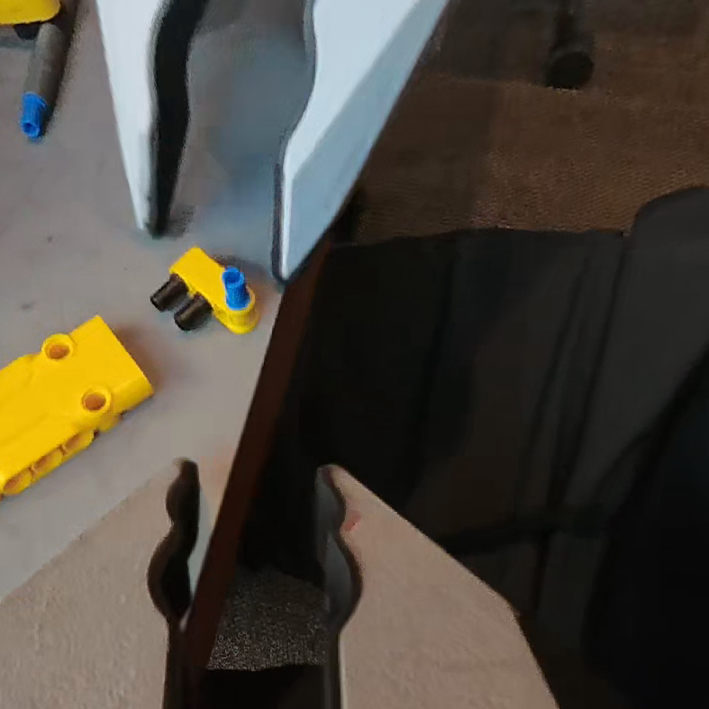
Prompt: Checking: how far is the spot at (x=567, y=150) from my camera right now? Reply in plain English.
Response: It's roughly 1.125 metres from the lens.

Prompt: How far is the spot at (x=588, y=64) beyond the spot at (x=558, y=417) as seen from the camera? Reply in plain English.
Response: It's 0.878 metres deeper.

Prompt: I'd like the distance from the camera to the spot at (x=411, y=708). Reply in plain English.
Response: Maybe 0.075 metres.

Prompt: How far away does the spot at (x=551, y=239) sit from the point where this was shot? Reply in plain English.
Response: The spot at (x=551, y=239) sits about 0.342 metres away.

